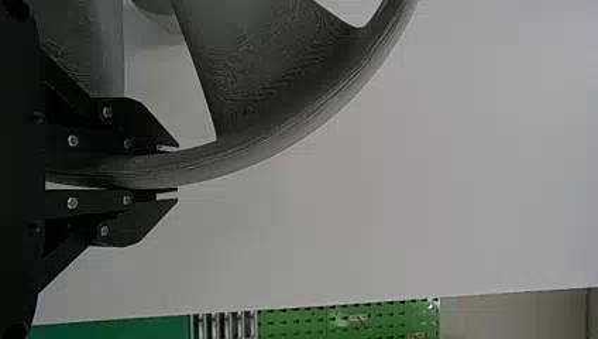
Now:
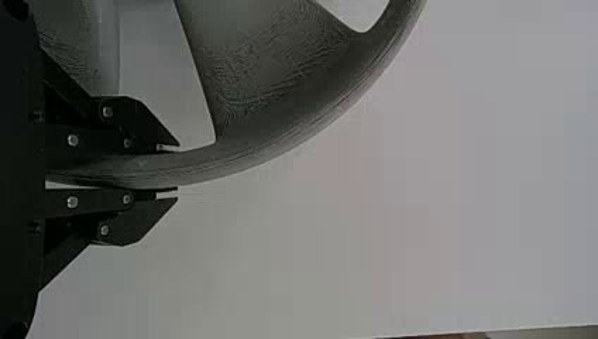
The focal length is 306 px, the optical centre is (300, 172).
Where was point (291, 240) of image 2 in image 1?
[264, 243]
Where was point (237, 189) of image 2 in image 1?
[222, 203]
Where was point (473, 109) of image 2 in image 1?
[398, 141]
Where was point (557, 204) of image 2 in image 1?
[469, 211]
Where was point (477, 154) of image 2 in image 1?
[404, 174]
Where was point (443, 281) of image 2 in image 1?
[385, 274]
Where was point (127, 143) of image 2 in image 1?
on the gripper
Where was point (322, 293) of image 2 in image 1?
[289, 285]
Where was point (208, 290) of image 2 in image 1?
[198, 284]
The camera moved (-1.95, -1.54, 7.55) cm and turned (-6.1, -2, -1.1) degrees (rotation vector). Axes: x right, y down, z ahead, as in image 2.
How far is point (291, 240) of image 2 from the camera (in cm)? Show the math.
Same point in image 1: (264, 243)
Lens distortion: small
Corrected for the turn = (264, 243) rotated by (6.1, 2, 1.1) degrees = (274, 209)
Parallax in y = 209 − 240 = -31 px
Pixels from centre = 209 − 172 = 37 px
Depth = (focal length × move down − pixels from centre × move ahead) / parallax = (306 × (-1.54) − 37 × 7.55) / (-31) = (-471.24 − 279.35) / (-31) = -750.59 / (-31) = 24.2 cm
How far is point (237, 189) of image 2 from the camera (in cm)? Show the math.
Same point in image 1: (222, 203)
Lens distortion: small
Corrected for the turn = (222, 203) rotated by (6.1, 2, 1.1) degrees = (233, 169)
Parallax in y = 169 − 189 = -20 px
Pixels from centre = 169 − 172 = -3 px
Depth = (focal length × move down − pixels from centre × move ahead) / parallax = (306 × (-1.54) − (-3) × 7.55) / (-20) = (-471.24 − (-22.65)) / (-20) = -448.59 / (-20) = 22.4 cm
